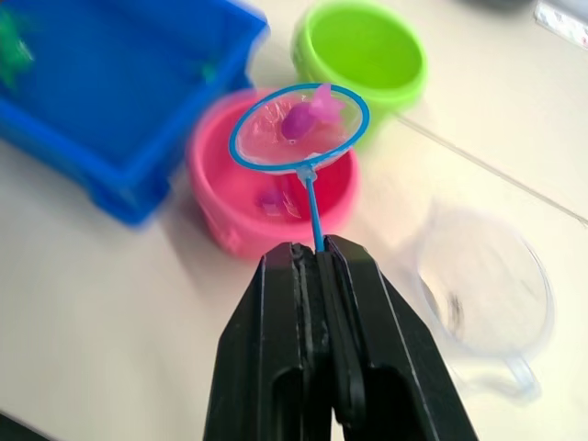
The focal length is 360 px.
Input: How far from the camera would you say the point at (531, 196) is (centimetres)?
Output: 39.5
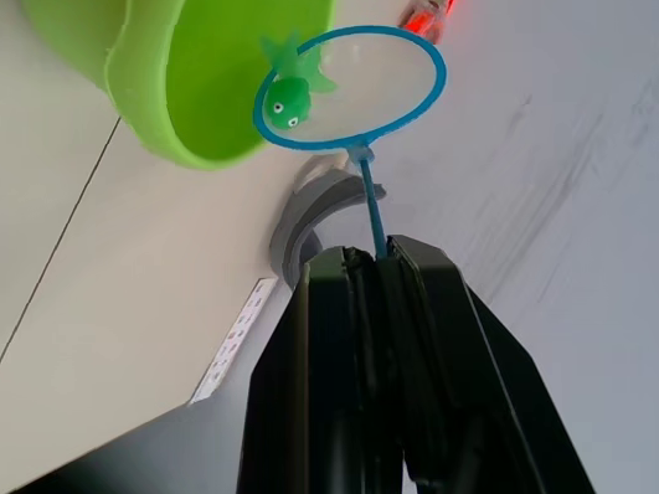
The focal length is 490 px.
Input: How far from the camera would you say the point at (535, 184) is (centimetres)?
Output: 60.7
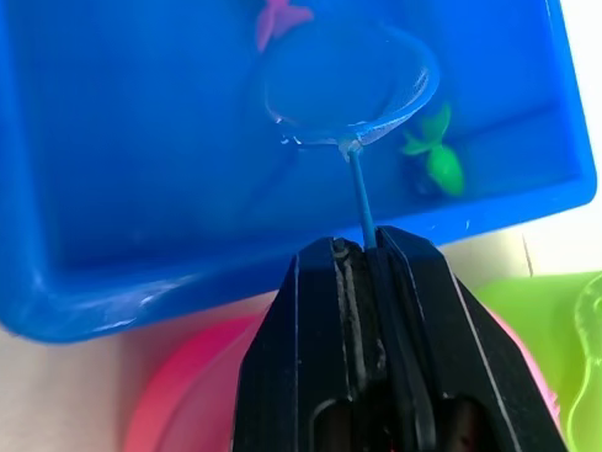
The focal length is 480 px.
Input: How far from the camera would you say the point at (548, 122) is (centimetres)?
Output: 19.2
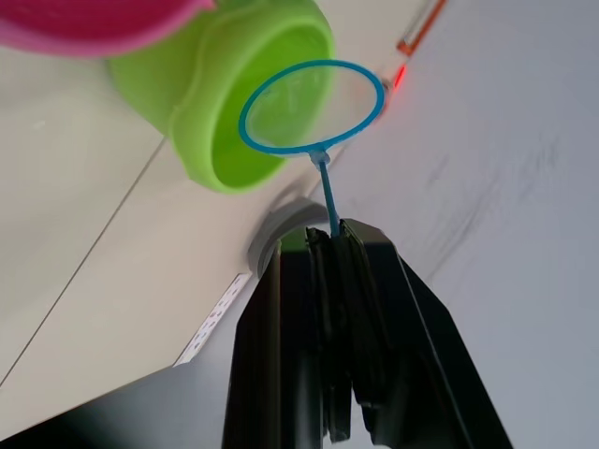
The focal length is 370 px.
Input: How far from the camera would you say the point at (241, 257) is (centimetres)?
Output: 54.7
